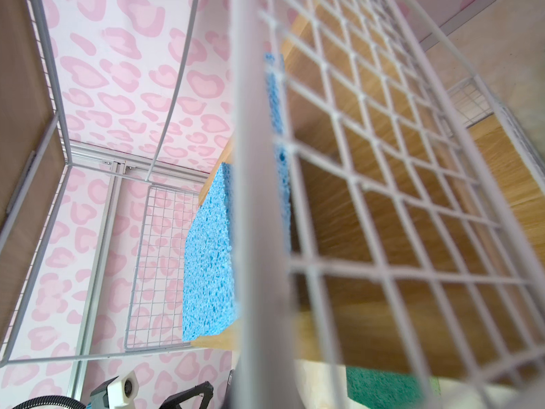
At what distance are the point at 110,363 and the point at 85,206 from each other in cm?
41.5

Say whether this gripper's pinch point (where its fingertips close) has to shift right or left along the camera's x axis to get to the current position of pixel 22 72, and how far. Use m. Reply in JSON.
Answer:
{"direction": "left", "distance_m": 0.159}

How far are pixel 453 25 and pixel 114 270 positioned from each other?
88.0 centimetres

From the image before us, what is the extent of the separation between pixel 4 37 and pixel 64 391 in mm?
767

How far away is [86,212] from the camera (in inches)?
24.84

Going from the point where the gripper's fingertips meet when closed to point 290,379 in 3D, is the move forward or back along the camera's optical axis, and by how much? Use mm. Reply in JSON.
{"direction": "back", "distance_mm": 53}

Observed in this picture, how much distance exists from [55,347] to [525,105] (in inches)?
37.97

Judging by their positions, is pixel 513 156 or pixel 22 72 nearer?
pixel 22 72

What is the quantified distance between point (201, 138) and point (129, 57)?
0.799ft

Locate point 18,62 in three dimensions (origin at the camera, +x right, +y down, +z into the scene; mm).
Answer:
(-160, -83, 135)

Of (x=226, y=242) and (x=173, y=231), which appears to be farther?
(x=173, y=231)

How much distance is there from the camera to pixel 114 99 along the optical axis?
1.592ft

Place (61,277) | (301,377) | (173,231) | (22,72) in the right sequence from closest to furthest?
(22,72)
(301,377)
(61,277)
(173,231)

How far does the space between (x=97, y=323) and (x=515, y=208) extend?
0.861 metres

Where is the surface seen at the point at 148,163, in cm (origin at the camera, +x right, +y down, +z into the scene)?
(-40.3, -12.2, 71.8)

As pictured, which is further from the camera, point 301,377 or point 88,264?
point 88,264

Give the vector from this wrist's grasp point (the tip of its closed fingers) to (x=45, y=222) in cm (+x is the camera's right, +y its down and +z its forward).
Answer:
(-24.1, -3.3, 13.8)

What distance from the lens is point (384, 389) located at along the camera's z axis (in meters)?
0.301

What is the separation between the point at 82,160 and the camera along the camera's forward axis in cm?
64.4

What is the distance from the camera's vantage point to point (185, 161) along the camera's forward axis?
74.0 cm

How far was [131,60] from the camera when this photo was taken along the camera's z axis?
0.398 metres

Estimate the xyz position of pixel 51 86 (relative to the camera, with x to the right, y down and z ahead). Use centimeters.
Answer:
(-18.4, -9.1, 18.1)

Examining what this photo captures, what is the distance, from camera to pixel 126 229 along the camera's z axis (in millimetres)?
681

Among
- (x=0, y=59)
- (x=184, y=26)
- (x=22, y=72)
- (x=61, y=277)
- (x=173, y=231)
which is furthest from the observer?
(x=173, y=231)

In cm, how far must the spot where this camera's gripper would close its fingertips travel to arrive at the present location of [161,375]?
77.9

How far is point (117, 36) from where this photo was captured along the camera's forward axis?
35.8cm

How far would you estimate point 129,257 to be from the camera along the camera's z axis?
0.673 metres
